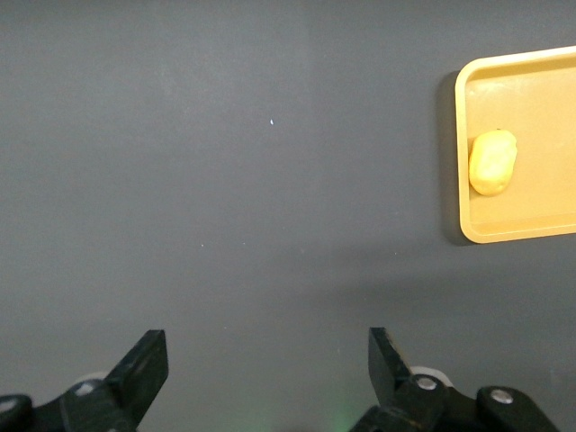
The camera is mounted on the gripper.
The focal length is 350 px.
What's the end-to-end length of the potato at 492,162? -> ~9.2 centimetres
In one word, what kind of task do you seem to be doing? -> Sorting
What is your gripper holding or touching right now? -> My gripper isn't holding or touching anything.
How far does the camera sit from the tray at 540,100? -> ~51.1 centimetres
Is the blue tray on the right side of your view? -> It's on the right, but it's yellow.
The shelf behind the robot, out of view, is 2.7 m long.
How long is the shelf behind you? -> The shelf behind me is 2.7 m long.
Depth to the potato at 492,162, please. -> ~48.3 centimetres
